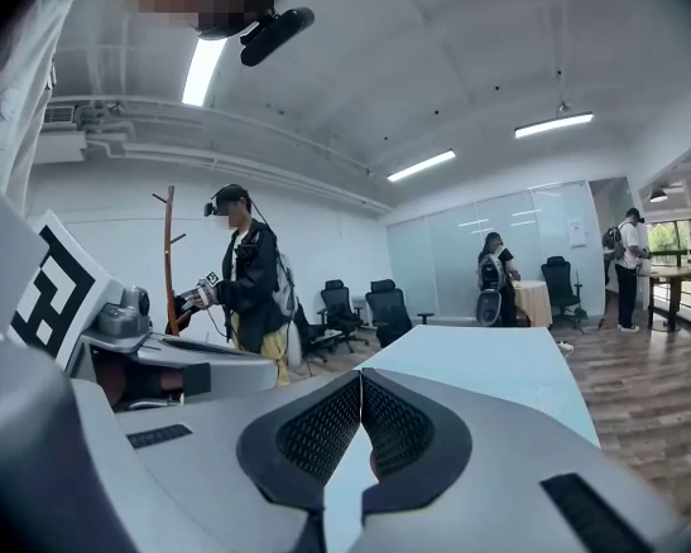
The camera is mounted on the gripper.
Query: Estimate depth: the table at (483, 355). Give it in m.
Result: The table at (483, 355) sits about 0.609 metres away.
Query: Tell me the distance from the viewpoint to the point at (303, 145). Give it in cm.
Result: I'd say 233.2 centimetres.
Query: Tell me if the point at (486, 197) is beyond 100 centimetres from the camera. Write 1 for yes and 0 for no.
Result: 1
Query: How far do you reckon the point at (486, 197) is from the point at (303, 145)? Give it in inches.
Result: roughly 118.7 inches
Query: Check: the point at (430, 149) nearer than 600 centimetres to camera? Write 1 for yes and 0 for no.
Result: 1
